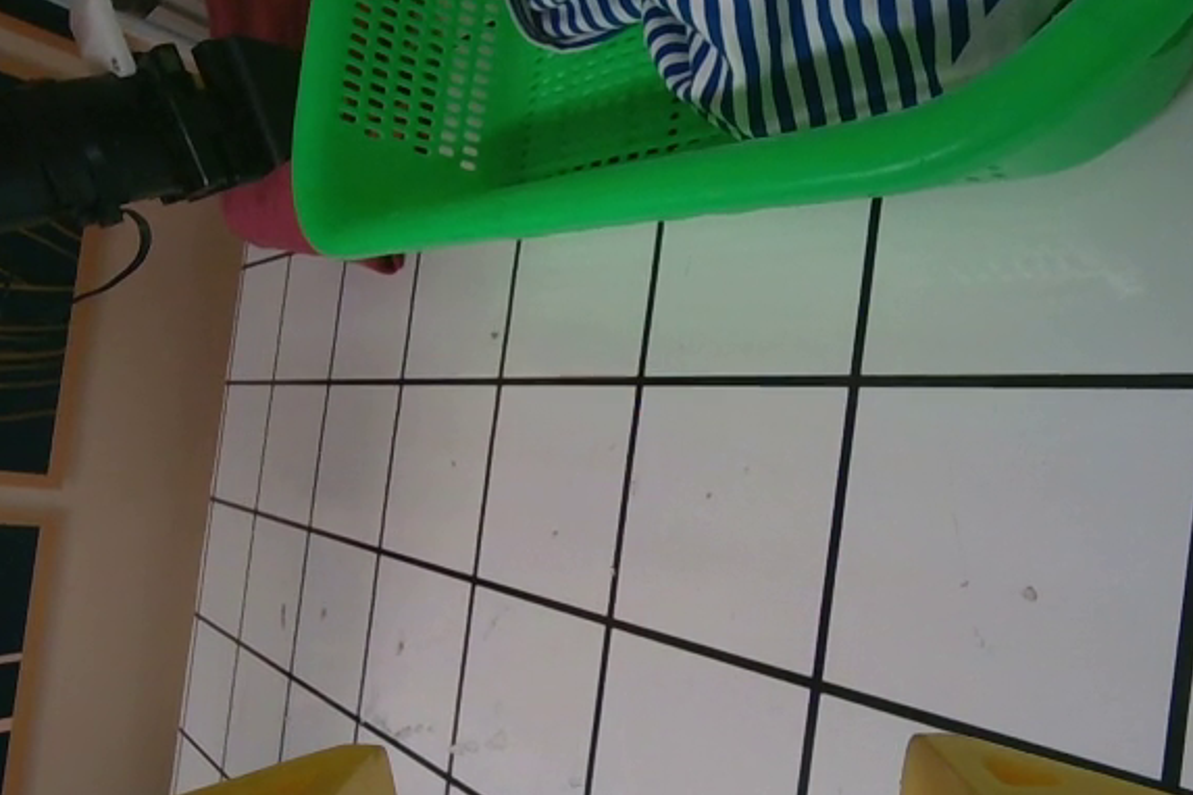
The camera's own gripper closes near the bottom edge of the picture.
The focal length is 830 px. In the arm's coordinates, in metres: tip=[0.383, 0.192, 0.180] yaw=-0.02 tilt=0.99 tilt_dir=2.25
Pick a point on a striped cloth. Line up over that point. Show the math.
Striped cloth: at (773, 53)
Going straight down, the gripper lands at: (1103, 712)
Offset right in the image ≈ -0.055 m
Offset up in the image ≈ 0.203 m
Image right, in the arm's axes = (cos(yaw), sin(yaw)) = (cos(-0.02), sin(-0.02)) = (1.000, -0.020)
Image up, in the arm's axes = (-sin(yaw), cos(yaw)) = (0.020, 1.000)
Move = offset right * image right + offset up * image up = -0.055 * (1.000, -0.020) + 0.203 * (0.020, 1.000) = (-0.051, 0.204) m
Target = tip + move = (0.383, 0.192) + (-0.051, 0.204) = (0.332, 0.396) m
Length of the move = sqrt((-0.051)^2 + 0.204^2) = 0.210 m
Lined up before moving (within 0.02 m)? 0.210 >= 0.02, so no
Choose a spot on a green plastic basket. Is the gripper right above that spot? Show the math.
Green plastic basket: at (444, 132)
Going straight down, the gripper lands at: (1103, 712)
Offset right in the image ≈ -0.240 m
Offset up in the image ≈ 0.269 m
Image right, in the arm's axes = (cos(yaw), sin(yaw)) = (cos(-0.02), sin(-0.02)) = (1.000, -0.020)
Image up, in the arm's axes = (-sin(yaw), cos(yaw)) = (0.020, 1.000)
Move = offset right * image right + offset up * image up = -0.240 * (1.000, -0.020) + 0.269 * (0.020, 1.000) = (-0.235, 0.274) m
Target = tip + move = (0.383, 0.192) + (-0.235, 0.274) = (0.148, 0.466) m
Length of the move = sqrt((-0.235)^2 + 0.274^2) = 0.361 m
Lined up (within 0.02 m)? 0.361 >= 0.02, so no
